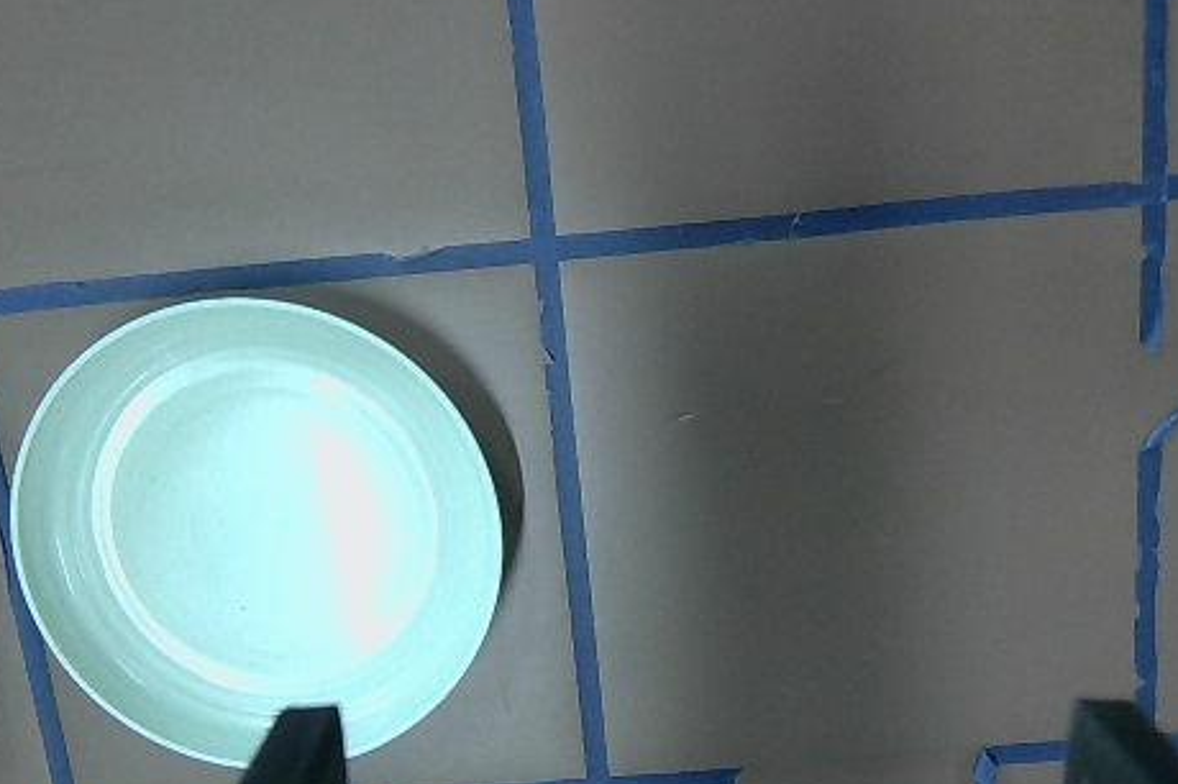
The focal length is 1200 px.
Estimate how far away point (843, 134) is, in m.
0.46
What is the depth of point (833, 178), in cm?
46.7
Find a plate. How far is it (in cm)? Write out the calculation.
Pixel: (257, 508)
Edges: (13, 551), (497, 507)
Span in the image = √((497 − 13)² + (551 − 507)²) = 486 px
Real span ≈ 19.7 cm
Depth = focal length × real span ÷ span in the image = 1200 × 19.7 ÷ 486 = 48.6 cm
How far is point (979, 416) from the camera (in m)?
0.49
